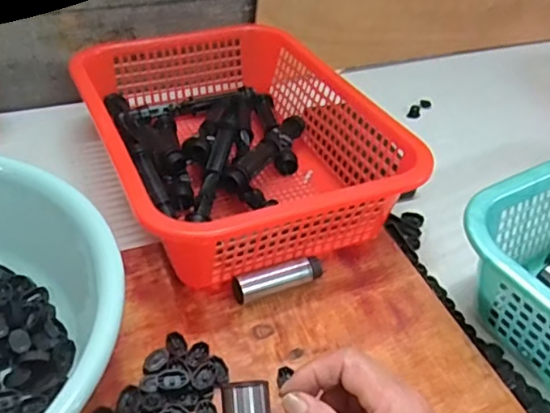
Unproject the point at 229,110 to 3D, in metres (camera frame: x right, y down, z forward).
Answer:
(-0.052, -0.109, 0.662)

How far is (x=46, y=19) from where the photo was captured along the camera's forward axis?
2.051 ft

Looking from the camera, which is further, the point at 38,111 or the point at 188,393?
the point at 38,111

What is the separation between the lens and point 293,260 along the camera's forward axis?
49.4 cm

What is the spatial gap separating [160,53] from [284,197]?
22.9 centimetres

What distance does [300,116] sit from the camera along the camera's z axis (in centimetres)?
64.3

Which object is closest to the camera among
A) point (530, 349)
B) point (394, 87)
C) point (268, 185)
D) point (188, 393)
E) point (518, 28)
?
point (188, 393)

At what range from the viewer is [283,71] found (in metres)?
0.674

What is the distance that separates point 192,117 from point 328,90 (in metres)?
0.173

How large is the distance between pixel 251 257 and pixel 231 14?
364 millimetres

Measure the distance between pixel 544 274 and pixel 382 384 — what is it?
0.849ft

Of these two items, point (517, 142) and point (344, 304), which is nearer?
point (344, 304)

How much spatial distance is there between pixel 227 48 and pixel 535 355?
1.503 ft

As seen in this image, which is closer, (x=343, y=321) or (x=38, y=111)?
(x=343, y=321)

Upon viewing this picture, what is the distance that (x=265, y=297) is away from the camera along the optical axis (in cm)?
48.5

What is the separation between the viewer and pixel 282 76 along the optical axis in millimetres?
674

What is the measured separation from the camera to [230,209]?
555 mm

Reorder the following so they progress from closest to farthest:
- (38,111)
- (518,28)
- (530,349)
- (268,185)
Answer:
(530,349) < (268,185) < (38,111) < (518,28)

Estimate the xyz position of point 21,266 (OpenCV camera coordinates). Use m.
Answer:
(-0.203, 0.048, 0.458)

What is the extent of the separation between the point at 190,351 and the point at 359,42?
0.515 meters

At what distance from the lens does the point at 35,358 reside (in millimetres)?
396

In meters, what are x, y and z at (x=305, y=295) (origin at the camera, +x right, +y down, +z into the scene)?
(0.025, 0.075, 0.490)

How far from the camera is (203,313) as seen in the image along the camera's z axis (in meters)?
0.467
